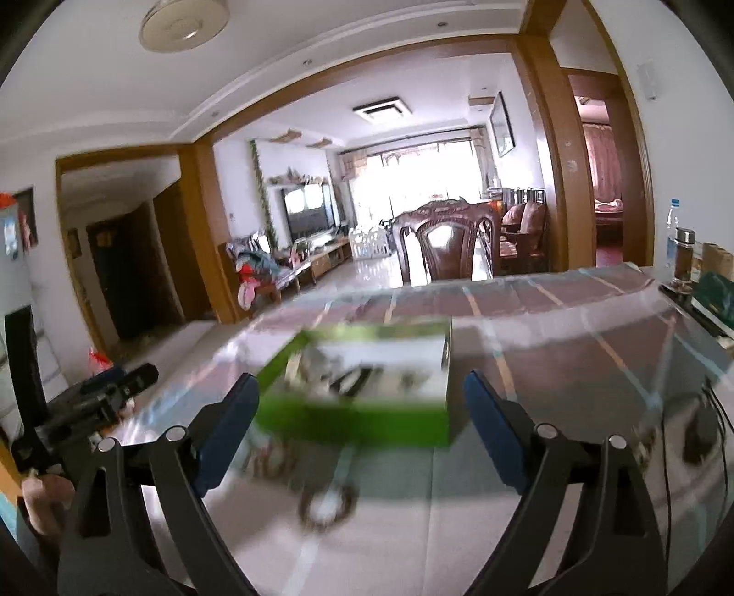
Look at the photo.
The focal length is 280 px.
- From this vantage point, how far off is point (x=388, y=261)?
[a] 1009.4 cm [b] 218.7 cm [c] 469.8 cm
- c
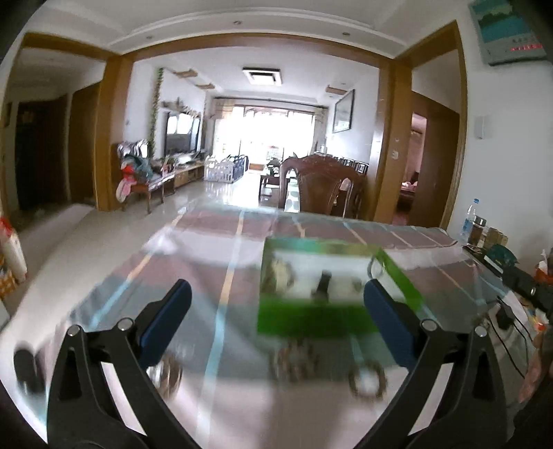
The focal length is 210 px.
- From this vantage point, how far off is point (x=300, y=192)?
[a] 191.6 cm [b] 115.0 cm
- b
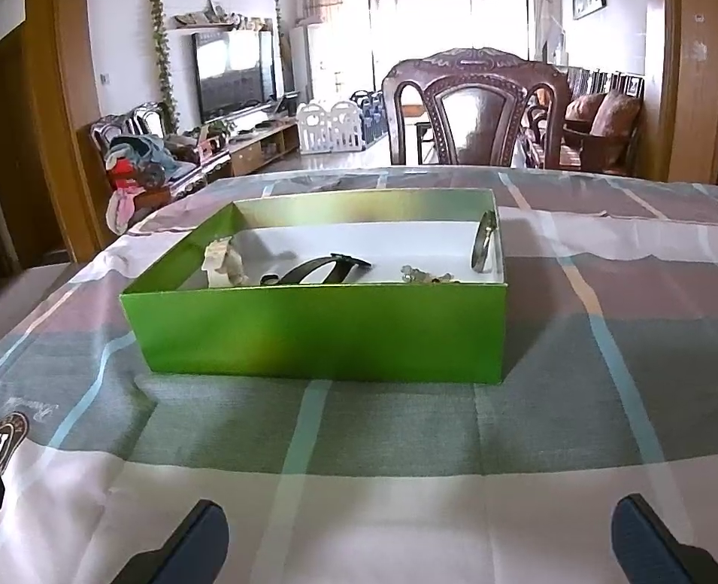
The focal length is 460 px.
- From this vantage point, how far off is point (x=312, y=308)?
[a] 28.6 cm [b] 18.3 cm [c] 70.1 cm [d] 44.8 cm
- a
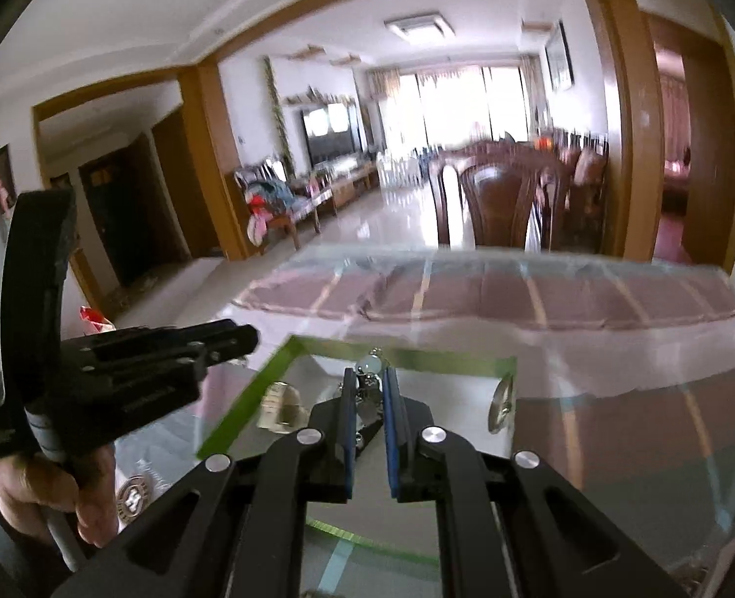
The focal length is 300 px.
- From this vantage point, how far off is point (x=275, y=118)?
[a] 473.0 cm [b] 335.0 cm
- b
